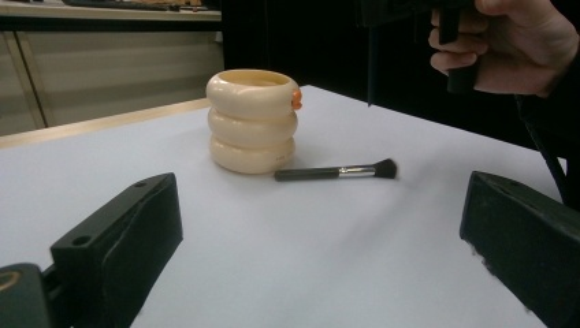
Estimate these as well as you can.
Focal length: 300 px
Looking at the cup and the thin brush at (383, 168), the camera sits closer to the cup.
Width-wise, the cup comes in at 3.8 inches.
